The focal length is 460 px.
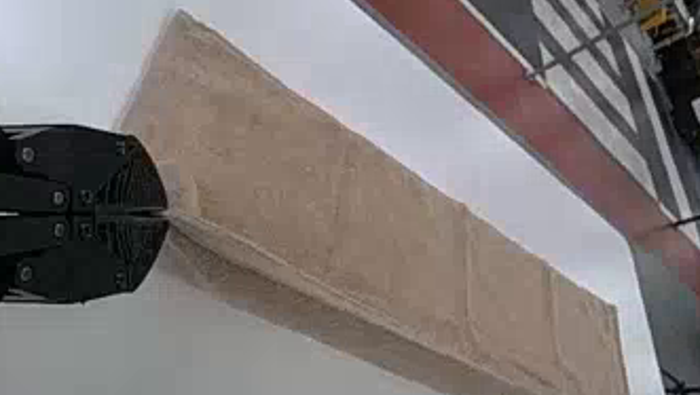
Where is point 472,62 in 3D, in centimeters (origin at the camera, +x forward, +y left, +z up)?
(297.3, -76.8, 85.2)

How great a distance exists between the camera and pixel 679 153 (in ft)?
22.344

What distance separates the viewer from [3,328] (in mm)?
226

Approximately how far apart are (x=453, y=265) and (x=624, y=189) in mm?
4498

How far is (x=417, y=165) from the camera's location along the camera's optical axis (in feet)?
1.817

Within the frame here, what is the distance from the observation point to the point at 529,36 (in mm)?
4047

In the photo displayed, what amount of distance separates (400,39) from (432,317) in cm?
218.2

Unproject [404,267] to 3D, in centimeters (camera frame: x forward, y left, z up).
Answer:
(46.3, -5.4, -7.1)

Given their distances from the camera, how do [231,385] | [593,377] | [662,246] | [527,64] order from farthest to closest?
[662,246] → [527,64] → [593,377] → [231,385]

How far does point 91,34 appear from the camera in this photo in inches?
12.69

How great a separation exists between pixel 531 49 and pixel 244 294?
13.622 feet

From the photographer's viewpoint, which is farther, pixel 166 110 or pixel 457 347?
pixel 457 347

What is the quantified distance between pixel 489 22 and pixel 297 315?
3.583 m

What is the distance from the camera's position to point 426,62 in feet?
8.309

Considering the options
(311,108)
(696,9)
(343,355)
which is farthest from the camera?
(696,9)

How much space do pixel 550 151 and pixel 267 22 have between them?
3280mm

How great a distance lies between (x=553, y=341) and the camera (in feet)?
2.035

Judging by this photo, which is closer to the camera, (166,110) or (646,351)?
(166,110)

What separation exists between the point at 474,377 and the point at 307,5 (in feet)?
1.441

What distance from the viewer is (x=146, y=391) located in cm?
26.4

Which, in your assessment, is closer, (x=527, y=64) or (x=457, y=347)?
(x=457, y=347)

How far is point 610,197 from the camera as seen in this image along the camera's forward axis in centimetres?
392.8

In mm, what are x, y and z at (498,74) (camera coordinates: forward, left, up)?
(3198, -996, 829)
